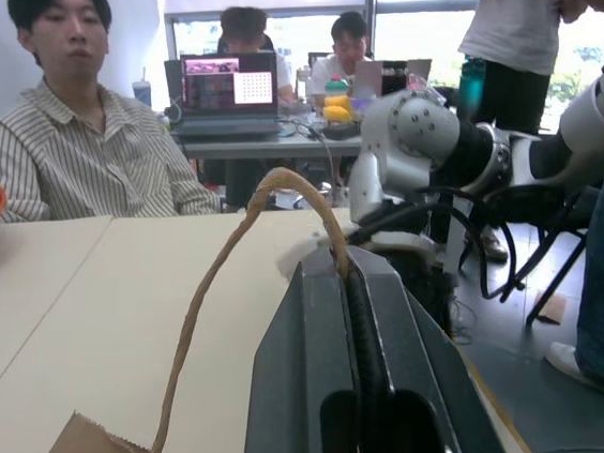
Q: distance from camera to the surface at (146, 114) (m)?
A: 1.018 m.
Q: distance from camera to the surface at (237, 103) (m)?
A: 1.383 m.
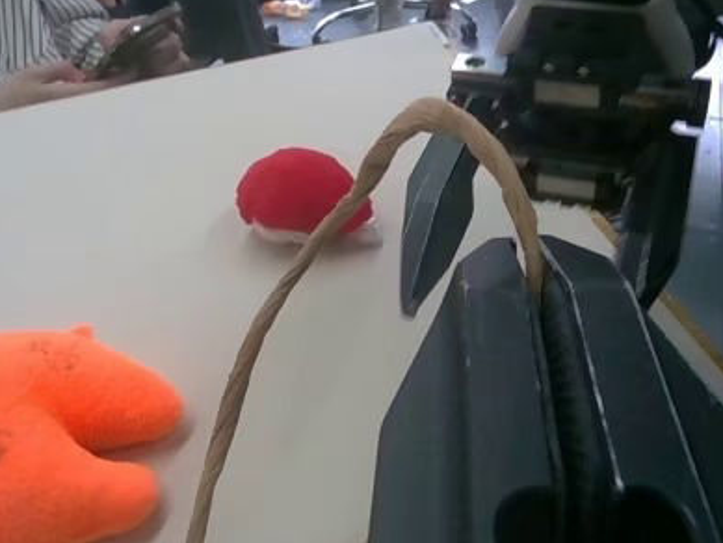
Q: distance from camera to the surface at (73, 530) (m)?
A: 0.258 m.
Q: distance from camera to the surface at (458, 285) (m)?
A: 0.080 m.
